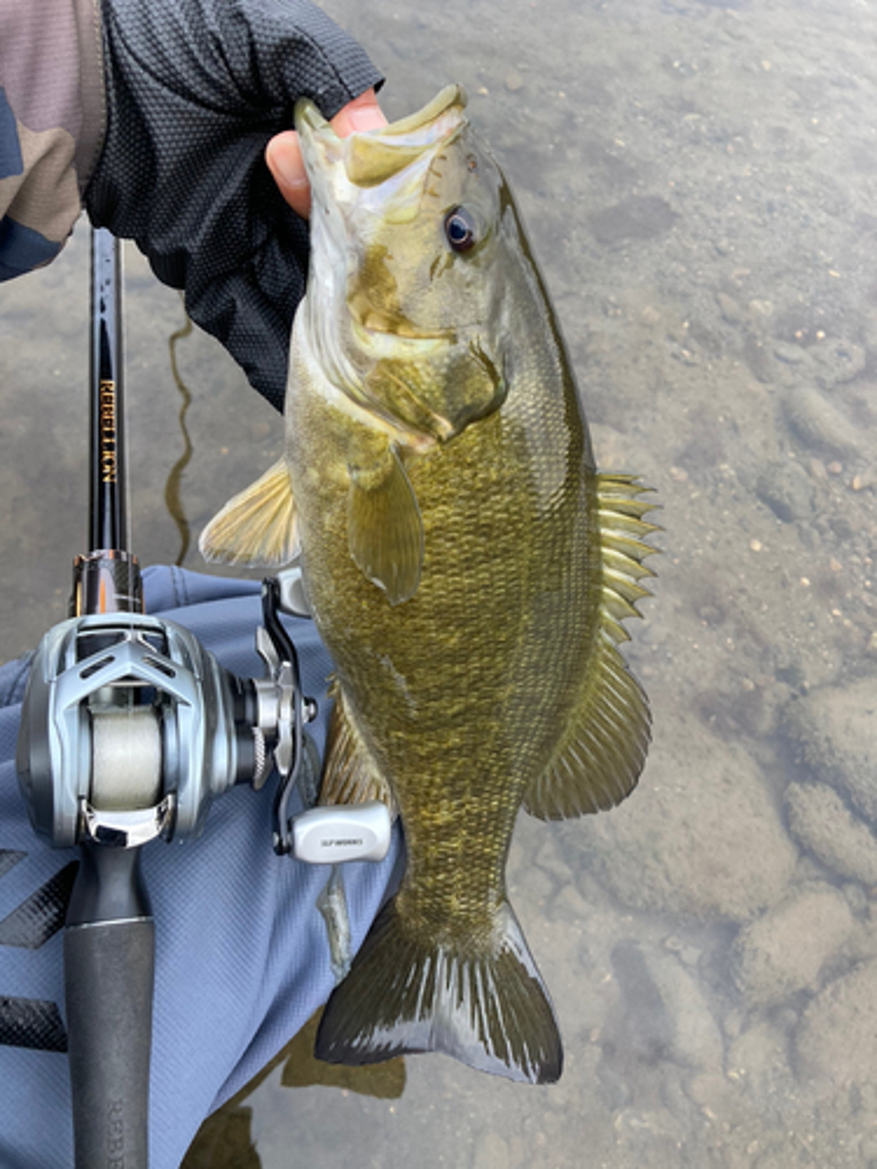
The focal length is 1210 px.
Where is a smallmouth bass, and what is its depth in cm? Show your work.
Position in the image: (447, 571)
Edges: (412, 115), (482, 1069)
Size in pixels = sqrt((482 - 412)**2 + (1069 - 115)**2) = 957 px
Physical size ~ 33.0 cm
Distance = focal length * physical size / size in pixels = 1210 * 33.0 / 957 = 41.7 cm
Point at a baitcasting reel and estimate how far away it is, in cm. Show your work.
Position in the image: (171, 735)
Edges: (26, 702), (382, 805)
Size in pixels = sqrt((382 - 26)**2 + (805 - 702)**2) = 371 px
Physical size ~ 11.5 cm
Distance = focal length * physical size / size in pixels = 1210 * 11.5 / 371 = 37.5 cm
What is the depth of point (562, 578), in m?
0.425
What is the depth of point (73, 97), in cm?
44.5
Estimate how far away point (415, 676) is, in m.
0.421
